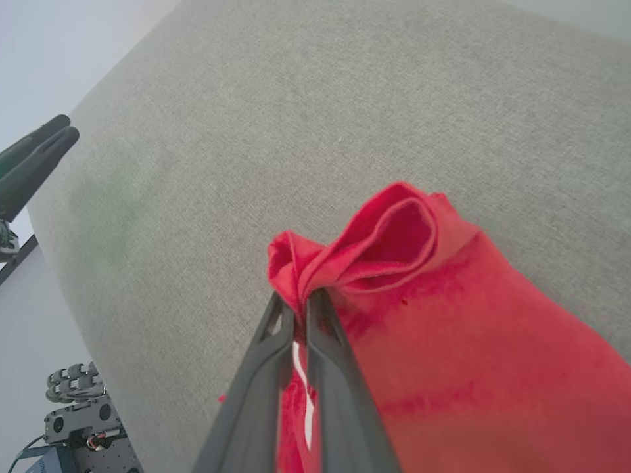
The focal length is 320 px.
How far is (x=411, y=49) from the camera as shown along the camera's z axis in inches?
11.20

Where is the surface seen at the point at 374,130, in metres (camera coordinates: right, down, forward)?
(0.047, -0.083, 0.255)

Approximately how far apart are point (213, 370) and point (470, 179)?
0.729 feet

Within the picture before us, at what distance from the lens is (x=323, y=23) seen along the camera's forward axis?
13.11 inches

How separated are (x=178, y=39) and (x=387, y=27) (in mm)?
282

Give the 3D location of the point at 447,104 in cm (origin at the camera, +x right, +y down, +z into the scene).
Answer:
(10.0, -9.9, 24.9)

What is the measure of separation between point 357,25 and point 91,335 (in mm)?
391

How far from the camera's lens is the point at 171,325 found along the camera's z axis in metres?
0.26

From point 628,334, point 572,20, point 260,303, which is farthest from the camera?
point 572,20

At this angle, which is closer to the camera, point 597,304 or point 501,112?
point 597,304

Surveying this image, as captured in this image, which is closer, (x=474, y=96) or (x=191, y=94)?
(x=474, y=96)

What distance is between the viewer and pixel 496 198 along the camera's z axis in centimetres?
20.9

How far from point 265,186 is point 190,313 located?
0.387ft

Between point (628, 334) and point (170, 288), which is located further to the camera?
point (170, 288)

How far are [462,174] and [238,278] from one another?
17.4 cm

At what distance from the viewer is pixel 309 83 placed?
297 millimetres

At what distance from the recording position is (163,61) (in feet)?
1.32

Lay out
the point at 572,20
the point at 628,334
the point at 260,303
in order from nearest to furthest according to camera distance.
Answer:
the point at 628,334
the point at 260,303
the point at 572,20

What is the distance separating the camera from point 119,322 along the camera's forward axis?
279 mm

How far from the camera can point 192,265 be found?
0.27 metres

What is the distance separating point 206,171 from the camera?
29.3 centimetres

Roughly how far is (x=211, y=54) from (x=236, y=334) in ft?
1.06

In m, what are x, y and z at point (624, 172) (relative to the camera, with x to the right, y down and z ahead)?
(0.187, -0.039, 0.199)
